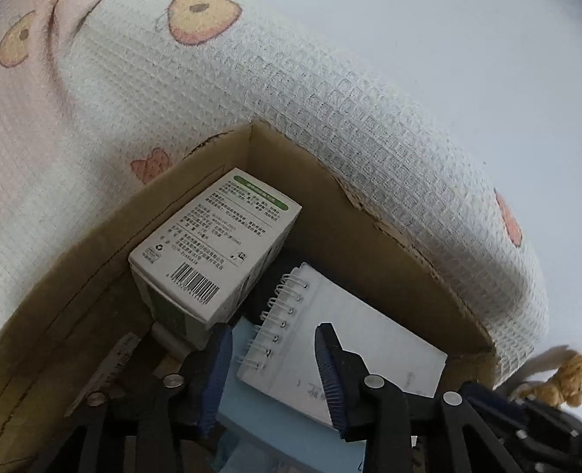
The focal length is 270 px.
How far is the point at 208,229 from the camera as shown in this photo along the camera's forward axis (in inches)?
4.56

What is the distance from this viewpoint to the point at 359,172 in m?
0.15

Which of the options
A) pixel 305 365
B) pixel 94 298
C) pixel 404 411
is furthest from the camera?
pixel 305 365

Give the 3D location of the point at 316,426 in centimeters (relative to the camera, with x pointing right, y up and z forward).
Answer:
(1.5, -10.2, 11.9)

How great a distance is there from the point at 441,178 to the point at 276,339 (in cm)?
13.1

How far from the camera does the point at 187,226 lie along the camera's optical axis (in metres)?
0.11

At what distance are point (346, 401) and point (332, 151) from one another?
12.3 centimetres

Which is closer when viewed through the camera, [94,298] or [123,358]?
[94,298]

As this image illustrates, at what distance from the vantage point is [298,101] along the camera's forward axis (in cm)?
13.4

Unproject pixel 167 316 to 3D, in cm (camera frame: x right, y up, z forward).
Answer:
(-6.0, -3.8, 11.6)

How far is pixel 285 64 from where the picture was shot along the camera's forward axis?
0.13 metres

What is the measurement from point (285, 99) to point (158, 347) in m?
0.18

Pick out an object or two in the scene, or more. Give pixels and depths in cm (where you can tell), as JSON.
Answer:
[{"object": "small plush toy", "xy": [563, 377]}, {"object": "open cardboard box", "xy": [78, 272], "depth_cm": 7.4}, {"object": "white spiral notebook", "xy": [346, 343]}, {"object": "light blue book", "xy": [283, 426], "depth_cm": 11.5}, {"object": "white waffle blanket", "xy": [326, 101], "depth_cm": 13.2}]

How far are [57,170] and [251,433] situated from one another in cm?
28.5

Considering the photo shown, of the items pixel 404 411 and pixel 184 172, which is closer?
pixel 404 411

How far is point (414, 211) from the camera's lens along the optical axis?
0.486 ft

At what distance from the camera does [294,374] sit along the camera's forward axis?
0.12 metres

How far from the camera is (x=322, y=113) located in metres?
0.14
